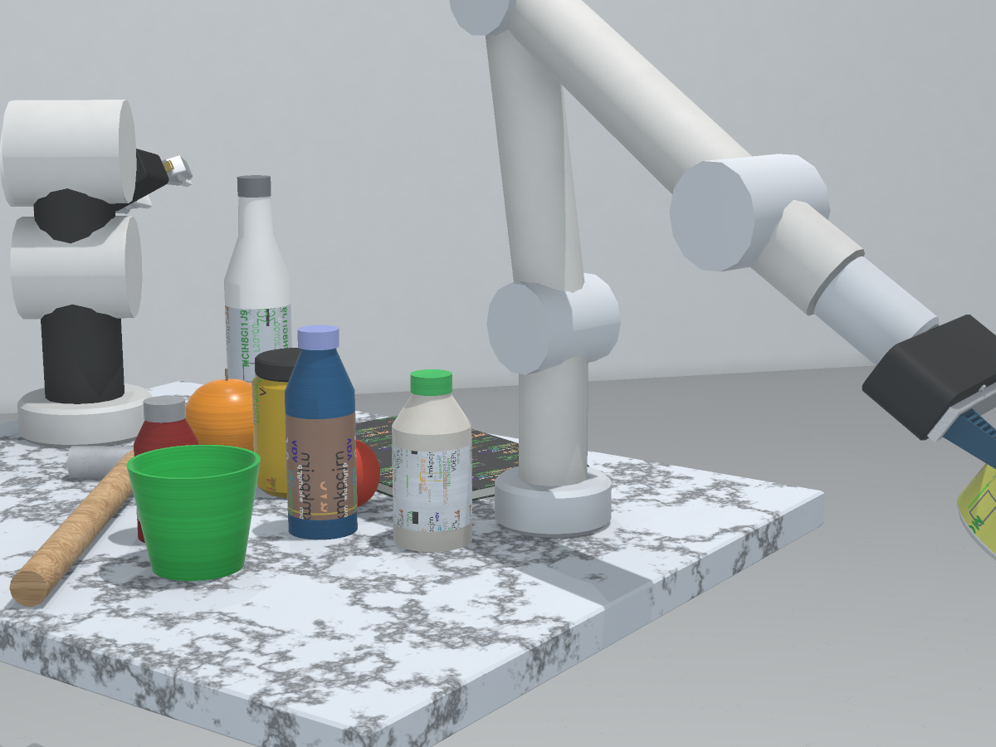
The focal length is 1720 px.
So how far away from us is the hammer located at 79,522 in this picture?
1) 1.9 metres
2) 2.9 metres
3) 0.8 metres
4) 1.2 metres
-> 4
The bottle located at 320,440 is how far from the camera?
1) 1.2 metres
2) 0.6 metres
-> 1
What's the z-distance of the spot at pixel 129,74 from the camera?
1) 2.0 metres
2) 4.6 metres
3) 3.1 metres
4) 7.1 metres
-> 2
